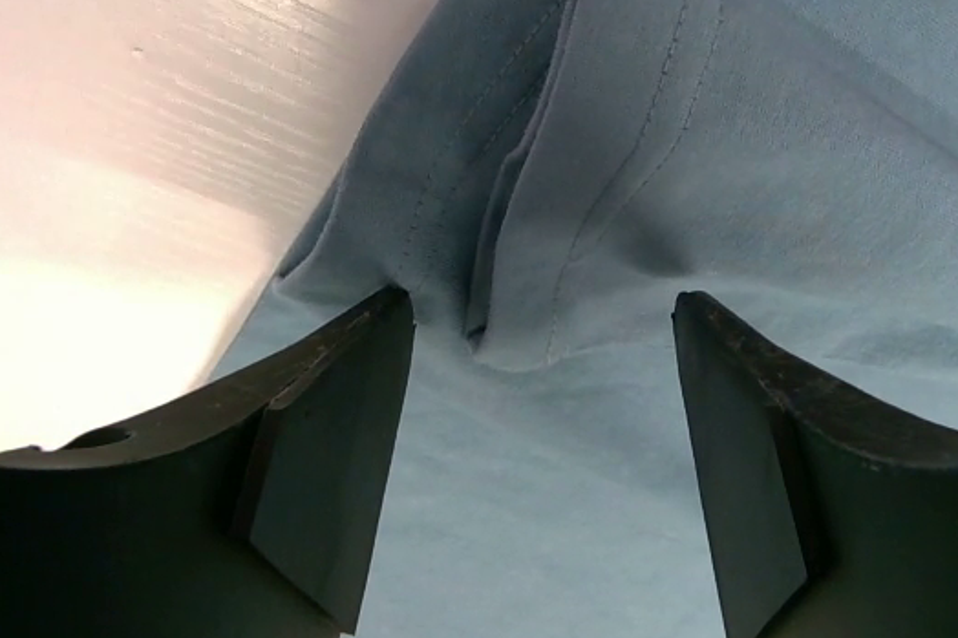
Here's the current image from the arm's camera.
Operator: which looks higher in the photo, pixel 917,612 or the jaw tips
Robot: The jaw tips.
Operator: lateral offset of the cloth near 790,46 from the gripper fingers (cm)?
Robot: 4.6 centimeters right.
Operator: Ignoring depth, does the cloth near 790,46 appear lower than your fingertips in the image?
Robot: No.
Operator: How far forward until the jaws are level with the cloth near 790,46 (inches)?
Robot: 0.9 inches.
